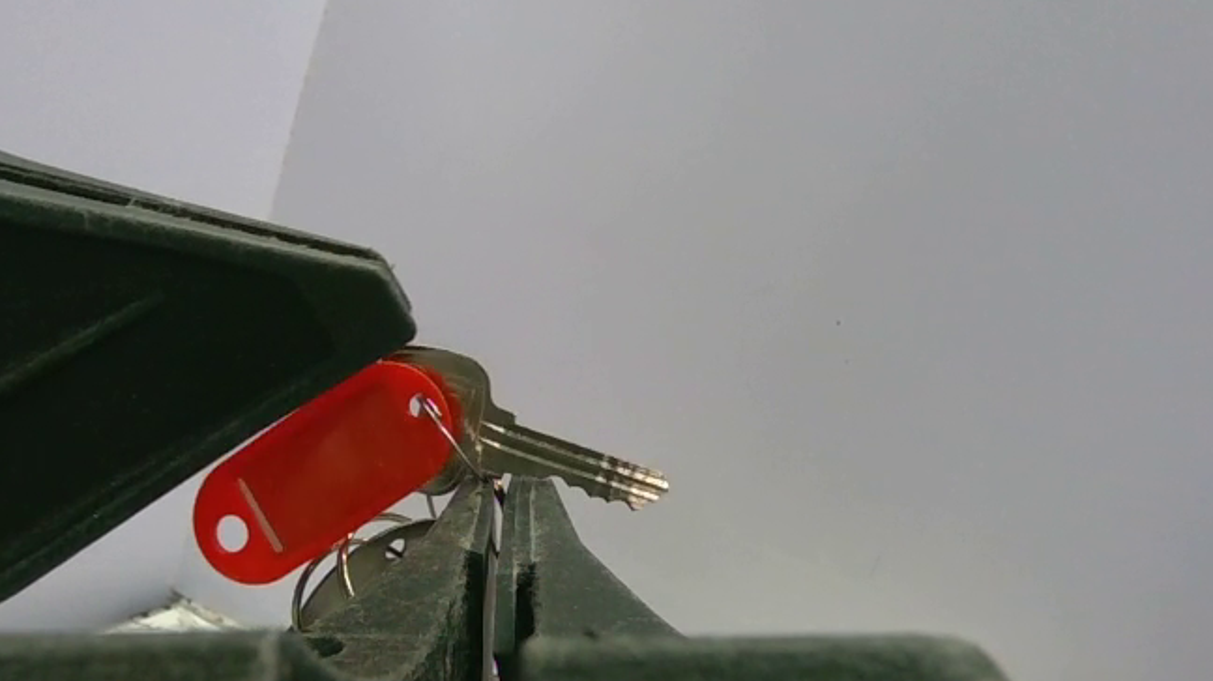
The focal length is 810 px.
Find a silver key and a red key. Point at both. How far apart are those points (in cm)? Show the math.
Silver key: pixel (502, 448), depth ≈ 14.0 cm
Red key: pixel (354, 449), depth ≈ 13.7 cm
Offset across the image ≈ 2.5 cm
Depth offset = 14.0 - 13.7 = 0.3 cm
Distance = sqrt(offset across the image^2 + depth offset^2) = sqrt(2.5^2 + 0.3^2) = 2.5 cm
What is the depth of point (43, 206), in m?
0.10
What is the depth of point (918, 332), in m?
0.61
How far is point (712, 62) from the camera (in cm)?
65.6
